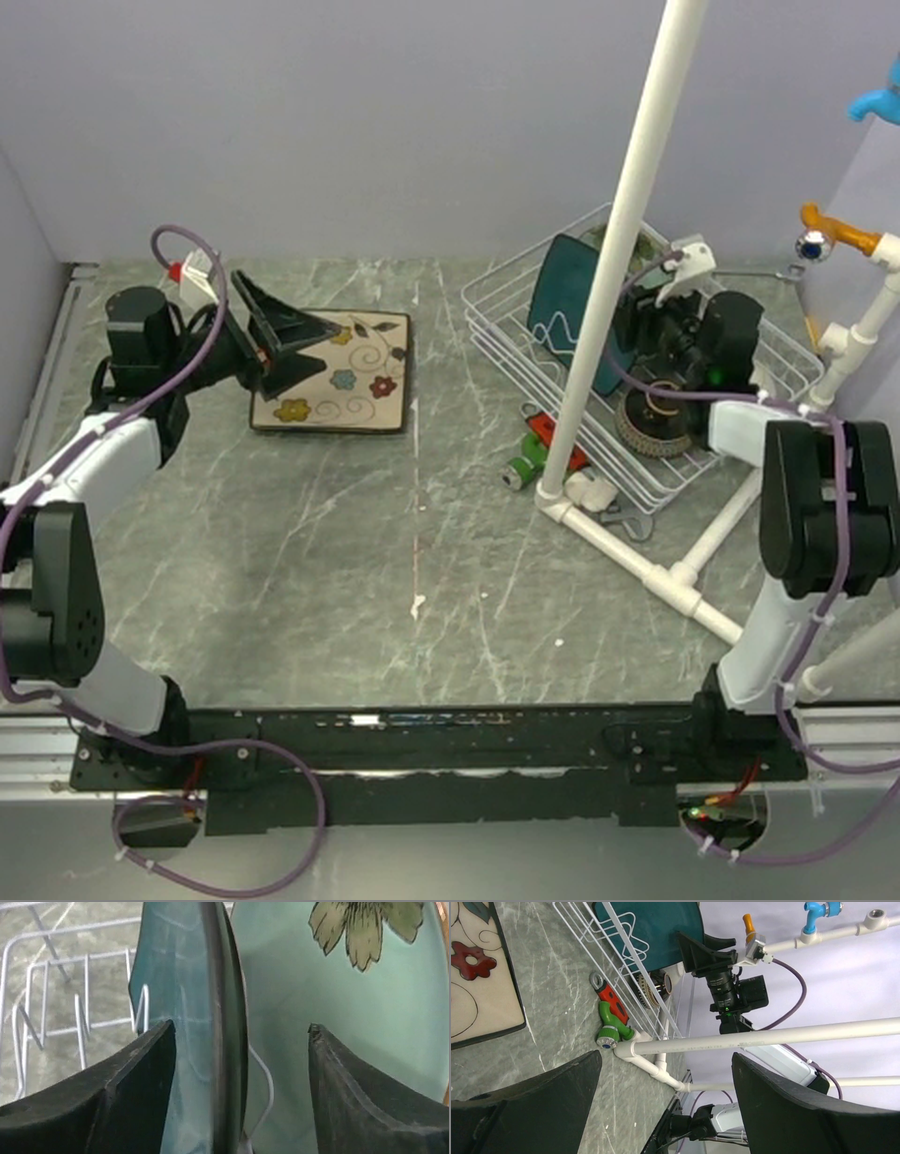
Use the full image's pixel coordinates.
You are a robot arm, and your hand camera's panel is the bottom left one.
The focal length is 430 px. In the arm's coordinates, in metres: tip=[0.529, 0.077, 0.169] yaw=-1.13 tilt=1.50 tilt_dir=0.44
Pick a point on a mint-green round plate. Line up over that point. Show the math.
Mint-green round plate: pixel (345, 961)
Spot straight below the gripper: (237, 1149)
Gap right in the image ≈ 0.049 m
Gap up in the image ≈ 0.055 m
Image right, in the arm's axes = (cos(yaw), sin(yaw)) = (cos(-1.13), sin(-1.13)) = (0.427, -0.904)
Image up, in the arm's axes = (-sin(yaw), cos(yaw)) = (0.904, 0.427)
Move = gap right × image right + gap up × image up = 0.049 × (0.427, -0.904) + 0.055 × (0.904, 0.427) = (0.071, -0.021) m
Goal = tip + move = (0.529, 0.077) + (0.071, -0.021) = (0.600, 0.056) m
Distance to move = √(0.071² + (-0.021)²) = 0.074 m
Lined up to begin with (within 0.02 m)? 0.074 ≥ 0.02, so no
